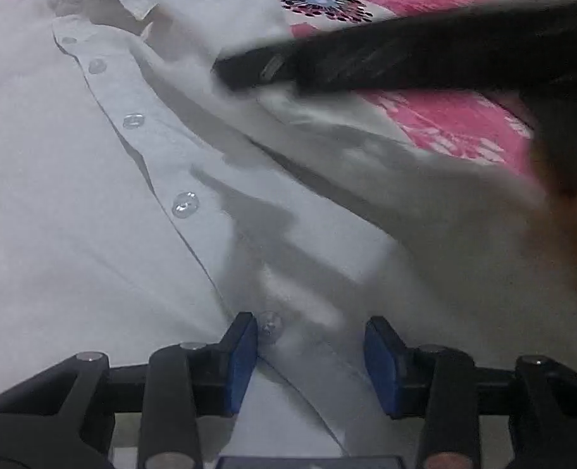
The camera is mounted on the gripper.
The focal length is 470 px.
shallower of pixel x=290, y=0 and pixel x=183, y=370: pixel x=183, y=370
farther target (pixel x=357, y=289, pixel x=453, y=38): pixel x=357, y=289
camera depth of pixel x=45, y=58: 27.3 cm
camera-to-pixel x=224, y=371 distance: 10.7 cm
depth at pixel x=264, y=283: 17.2 cm
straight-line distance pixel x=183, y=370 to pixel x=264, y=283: 7.7 cm
